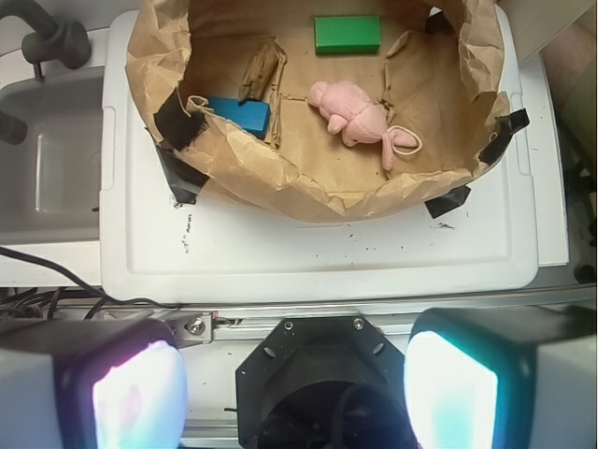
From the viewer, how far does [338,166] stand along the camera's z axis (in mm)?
287

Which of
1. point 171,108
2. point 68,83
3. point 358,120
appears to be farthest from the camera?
point 68,83

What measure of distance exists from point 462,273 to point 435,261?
0.026 meters

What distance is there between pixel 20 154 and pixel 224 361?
1.151ft

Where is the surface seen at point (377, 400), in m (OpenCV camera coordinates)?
(0.059, 0.110, 0.192)

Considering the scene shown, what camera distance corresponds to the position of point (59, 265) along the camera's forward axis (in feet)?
0.984

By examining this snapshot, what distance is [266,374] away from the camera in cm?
25.8

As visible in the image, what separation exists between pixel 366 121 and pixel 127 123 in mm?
226

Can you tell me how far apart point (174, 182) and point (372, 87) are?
0.204 metres

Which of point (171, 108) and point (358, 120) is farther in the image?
point (358, 120)

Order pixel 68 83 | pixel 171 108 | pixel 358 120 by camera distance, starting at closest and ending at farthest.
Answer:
1. pixel 171 108
2. pixel 358 120
3. pixel 68 83

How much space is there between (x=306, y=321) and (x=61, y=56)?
1.188ft

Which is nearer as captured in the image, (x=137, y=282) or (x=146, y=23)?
(x=146, y=23)

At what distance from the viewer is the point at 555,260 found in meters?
0.276

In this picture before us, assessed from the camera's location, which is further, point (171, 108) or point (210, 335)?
point (210, 335)

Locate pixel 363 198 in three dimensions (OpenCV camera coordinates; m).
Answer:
(0.040, -0.015, 0.154)

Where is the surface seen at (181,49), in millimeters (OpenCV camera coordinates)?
(-67, -117, 195)

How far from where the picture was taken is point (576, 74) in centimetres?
40.4

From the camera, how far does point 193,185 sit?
24.2 cm

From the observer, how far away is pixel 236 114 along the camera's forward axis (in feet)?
0.890

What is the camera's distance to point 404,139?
0.272 meters

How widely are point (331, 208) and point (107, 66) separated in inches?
11.58

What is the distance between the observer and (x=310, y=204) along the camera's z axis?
0.541 feet
